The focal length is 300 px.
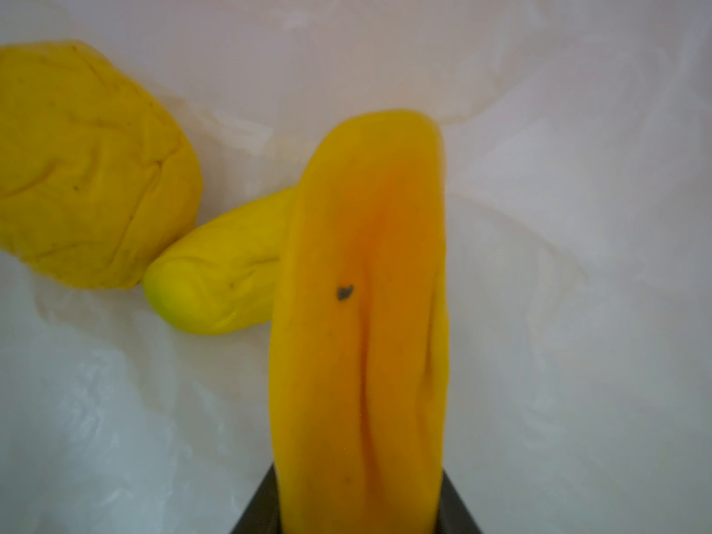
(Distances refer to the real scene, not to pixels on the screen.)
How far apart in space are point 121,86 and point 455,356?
195 mm

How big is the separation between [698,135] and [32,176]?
1.410ft

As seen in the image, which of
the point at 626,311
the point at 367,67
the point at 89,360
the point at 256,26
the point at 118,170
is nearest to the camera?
the point at 118,170

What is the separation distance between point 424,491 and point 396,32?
28.9cm

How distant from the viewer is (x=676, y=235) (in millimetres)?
280

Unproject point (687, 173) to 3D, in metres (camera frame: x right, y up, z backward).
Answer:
(0.293, 0.077, -0.271)

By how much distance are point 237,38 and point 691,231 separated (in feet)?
1.303

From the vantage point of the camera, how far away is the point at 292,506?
0.063 meters

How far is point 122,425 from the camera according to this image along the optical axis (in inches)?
4.56

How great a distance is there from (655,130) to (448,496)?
37.1 centimetres

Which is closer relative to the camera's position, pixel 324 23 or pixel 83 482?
pixel 83 482

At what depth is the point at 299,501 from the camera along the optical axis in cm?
6.5

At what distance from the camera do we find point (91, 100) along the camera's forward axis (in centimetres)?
9.3

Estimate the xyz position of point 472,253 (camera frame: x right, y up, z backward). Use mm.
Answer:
(82, 8, -213)

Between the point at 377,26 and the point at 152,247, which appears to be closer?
the point at 152,247

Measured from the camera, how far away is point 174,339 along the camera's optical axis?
5.19 inches

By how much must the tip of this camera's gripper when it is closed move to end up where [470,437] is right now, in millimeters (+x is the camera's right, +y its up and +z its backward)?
(67, -39, -79)

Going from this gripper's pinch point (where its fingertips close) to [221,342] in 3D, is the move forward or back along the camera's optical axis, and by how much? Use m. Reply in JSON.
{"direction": "forward", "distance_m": 0.045}

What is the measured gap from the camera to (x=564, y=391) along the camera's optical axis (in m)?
0.208

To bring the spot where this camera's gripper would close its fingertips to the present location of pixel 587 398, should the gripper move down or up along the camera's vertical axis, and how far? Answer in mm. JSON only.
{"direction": "down", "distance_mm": 34}

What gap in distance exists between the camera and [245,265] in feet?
0.383

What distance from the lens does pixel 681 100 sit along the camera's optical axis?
10.52 inches

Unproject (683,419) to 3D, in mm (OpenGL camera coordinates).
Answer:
(277, -121, -251)

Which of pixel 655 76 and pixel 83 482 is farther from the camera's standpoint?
pixel 655 76

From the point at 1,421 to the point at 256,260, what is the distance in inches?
4.09

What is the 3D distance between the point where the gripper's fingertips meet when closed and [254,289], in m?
0.066

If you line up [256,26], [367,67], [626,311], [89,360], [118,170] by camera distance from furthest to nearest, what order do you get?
[626,311]
[367,67]
[256,26]
[89,360]
[118,170]
